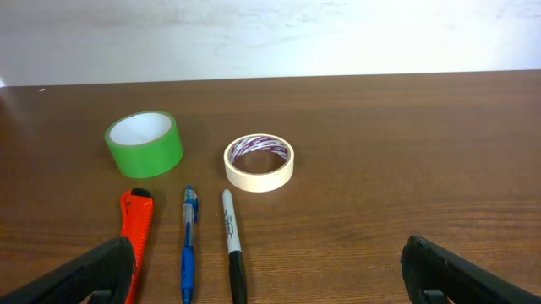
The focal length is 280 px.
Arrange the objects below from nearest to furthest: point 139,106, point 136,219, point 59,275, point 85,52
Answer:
point 59,275 < point 136,219 < point 139,106 < point 85,52

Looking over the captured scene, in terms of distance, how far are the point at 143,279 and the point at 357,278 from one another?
0.641ft

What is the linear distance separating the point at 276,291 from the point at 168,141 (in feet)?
0.72

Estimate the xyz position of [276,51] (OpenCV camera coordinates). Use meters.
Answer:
(0.012, -0.214, 0.576)

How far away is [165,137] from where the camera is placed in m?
0.34

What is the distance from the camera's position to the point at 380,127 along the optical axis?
17.52 inches

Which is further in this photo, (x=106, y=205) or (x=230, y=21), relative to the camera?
(x=230, y=21)

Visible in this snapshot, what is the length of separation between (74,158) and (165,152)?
0.15 meters

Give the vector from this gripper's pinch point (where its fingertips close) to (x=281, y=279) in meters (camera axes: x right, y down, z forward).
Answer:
(0.011, 0.081, 0.152)

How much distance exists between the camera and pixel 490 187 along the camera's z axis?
1.096 feet

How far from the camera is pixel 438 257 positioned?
77 millimetres

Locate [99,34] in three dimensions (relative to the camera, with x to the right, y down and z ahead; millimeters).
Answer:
(-340, -236, 539)

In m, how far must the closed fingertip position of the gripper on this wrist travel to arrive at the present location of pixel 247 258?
0.18

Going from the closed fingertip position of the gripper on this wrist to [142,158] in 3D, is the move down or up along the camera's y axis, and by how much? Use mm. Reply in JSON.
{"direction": "up", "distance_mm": 27}

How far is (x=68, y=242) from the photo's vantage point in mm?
281

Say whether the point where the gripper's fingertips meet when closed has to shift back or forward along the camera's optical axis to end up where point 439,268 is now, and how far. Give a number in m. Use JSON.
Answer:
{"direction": "back", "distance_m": 0.019}

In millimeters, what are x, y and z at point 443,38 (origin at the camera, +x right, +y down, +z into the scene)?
(365, -243, 575)

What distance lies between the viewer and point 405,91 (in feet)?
1.78

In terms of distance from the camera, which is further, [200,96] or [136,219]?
[200,96]

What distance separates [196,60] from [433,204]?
0.51 meters

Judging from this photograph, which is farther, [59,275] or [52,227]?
[52,227]

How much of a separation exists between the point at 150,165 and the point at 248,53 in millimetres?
340

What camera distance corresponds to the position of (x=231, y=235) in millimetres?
276

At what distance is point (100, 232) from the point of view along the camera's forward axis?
11.39 inches

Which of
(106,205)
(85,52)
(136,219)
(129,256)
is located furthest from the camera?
(85,52)

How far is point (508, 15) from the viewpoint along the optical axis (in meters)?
0.56

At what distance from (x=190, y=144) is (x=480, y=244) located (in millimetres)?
375
